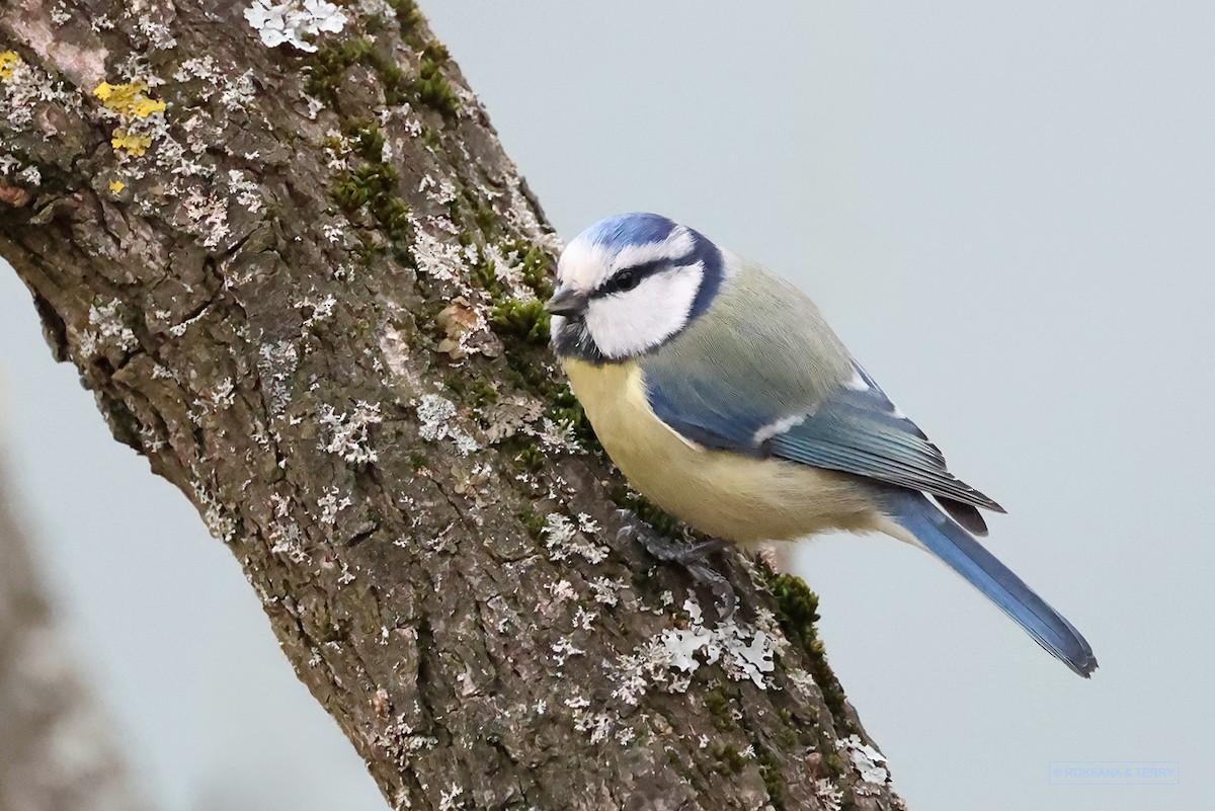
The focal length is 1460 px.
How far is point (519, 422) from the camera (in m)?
0.217
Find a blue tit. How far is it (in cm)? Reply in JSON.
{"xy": [757, 408], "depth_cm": 23.6}
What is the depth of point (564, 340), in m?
0.231
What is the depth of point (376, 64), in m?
0.230
